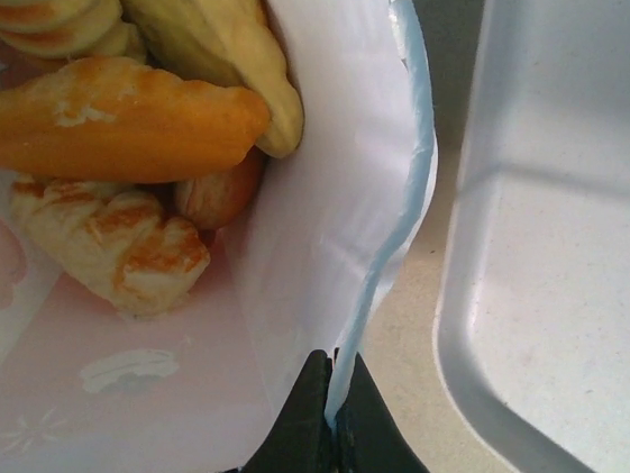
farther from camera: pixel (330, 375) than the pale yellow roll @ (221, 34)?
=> no
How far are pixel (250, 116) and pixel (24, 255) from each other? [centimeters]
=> 11.9 cm
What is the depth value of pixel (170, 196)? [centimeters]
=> 19.4 cm
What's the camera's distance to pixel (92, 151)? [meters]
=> 0.150 m
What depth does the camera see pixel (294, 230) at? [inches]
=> 6.5 in
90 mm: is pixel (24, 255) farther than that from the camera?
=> yes
